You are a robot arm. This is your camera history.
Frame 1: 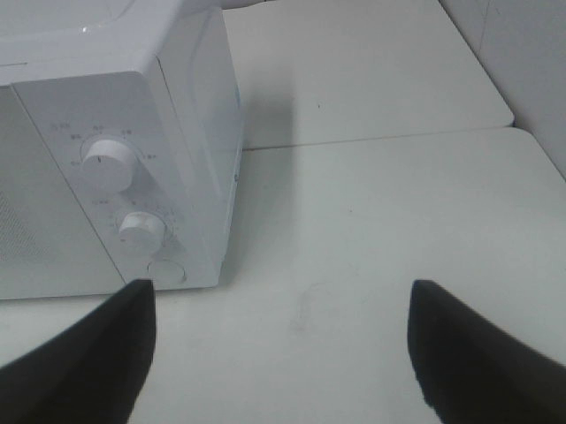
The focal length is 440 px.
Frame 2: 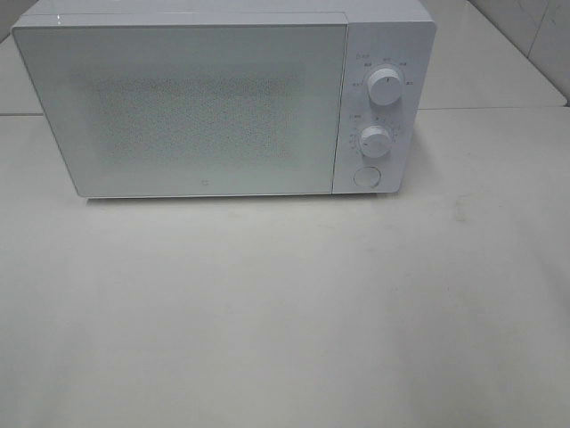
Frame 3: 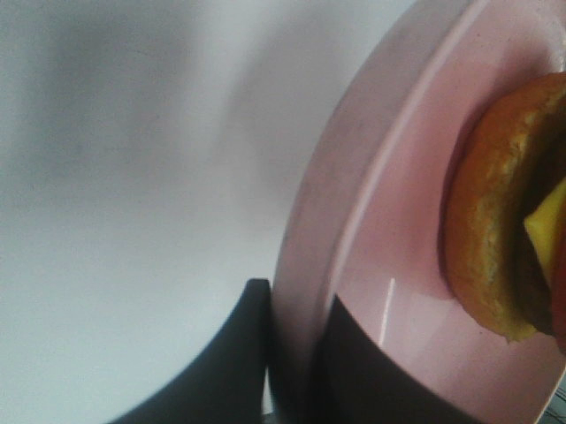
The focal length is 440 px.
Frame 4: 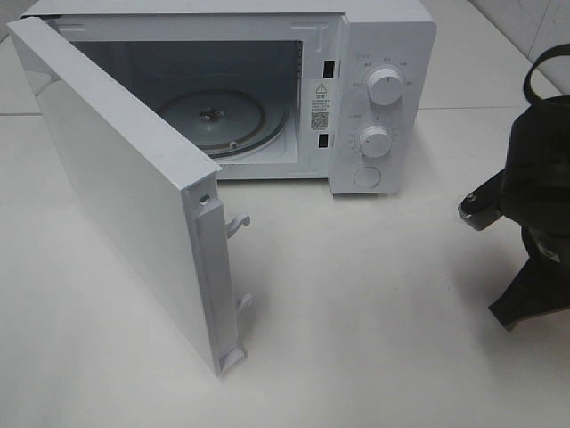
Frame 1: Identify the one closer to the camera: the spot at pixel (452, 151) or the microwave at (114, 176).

the microwave at (114, 176)

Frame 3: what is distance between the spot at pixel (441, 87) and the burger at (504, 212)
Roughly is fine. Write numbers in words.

five centimetres

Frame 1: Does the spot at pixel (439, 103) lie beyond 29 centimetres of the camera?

yes

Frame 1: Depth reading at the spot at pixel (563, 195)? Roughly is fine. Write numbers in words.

fifty centimetres

